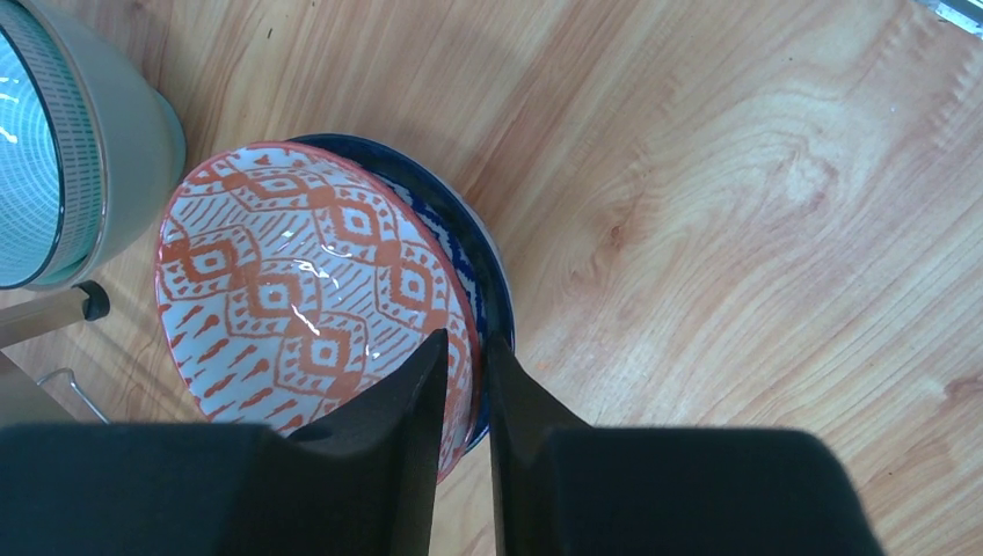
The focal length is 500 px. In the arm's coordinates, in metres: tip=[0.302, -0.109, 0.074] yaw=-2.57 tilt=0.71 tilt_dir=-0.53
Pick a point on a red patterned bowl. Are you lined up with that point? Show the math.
Red patterned bowl: pixel (289, 289)
Spot straight below the gripper: (524, 291)
Gap right in the image: about -0.074 m
Gap up in the image: about 0.006 m
Image right, in the arm's axes = (cos(yaw), sin(yaw)) = (cos(-2.57), sin(-2.57)) = (-0.841, -0.541)
Image up, in the arm's axes = (-sin(yaw), cos(yaw)) = (0.541, -0.841)
Move = gap right * image right + gap up * image up = -0.074 * (-0.841, -0.541) + 0.006 * (0.541, -0.841) = (0.065, 0.035) m
New position = tip + move = (0.302, -0.109) + (0.065, 0.035) = (0.367, -0.074) m
Distance to move = sqrt(0.065^2 + 0.035^2) = 0.074 m
Lined up (within 0.02 m)? 0.074 >= 0.02, so no
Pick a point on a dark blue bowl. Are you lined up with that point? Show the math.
Dark blue bowl: pixel (496, 289)
Spot straight below the gripper: (524, 291)
Gap right in the image: about 0.006 m, after correcting for the viewing angle (in raw pixels, the point is left of the landing spot)
Gap up in the image: about 0.014 m
Image right, in the arm's axes = (cos(yaw), sin(yaw)) = (cos(-2.57), sin(-2.57)) = (-0.841, -0.541)
Image up, in the arm's axes = (-sin(yaw), cos(yaw)) = (0.541, -0.841)
Move = gap right * image right + gap up * image up = 0.006 * (-0.841, -0.541) + 0.014 * (0.541, -0.841) = (0.003, -0.015) m
New position = tip + move = (0.302, -0.109) + (0.003, -0.015) = (0.305, -0.124) m
Distance to move = sqrt(0.003^2 + (-0.015)^2) = 0.015 m
Lined up (within 0.02 m)? 0.015 < 0.02, so yes
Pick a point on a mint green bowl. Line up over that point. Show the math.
Mint green bowl: pixel (126, 126)
Spot straight below the gripper: (524, 291)
Gap right in the image: about -0.140 m
Gap up in the image: about 0.064 m
Image right, in the arm's axes = (cos(yaw), sin(yaw)) = (cos(-2.57), sin(-2.57)) = (-0.841, -0.541)
Image up, in the arm's axes = (-sin(yaw), cos(yaw)) = (0.541, -0.841)
Move = gap right * image right + gap up * image up = -0.140 * (-0.841, -0.541) + 0.064 * (0.541, -0.841) = (0.152, 0.022) m
New position = tip + move = (0.302, -0.109) + (0.152, 0.022) = (0.454, -0.087) m
Distance to move = sqrt(0.152^2 + 0.022^2) = 0.154 m
Already lined up (within 0.02 m)? 0.154 >= 0.02, so no
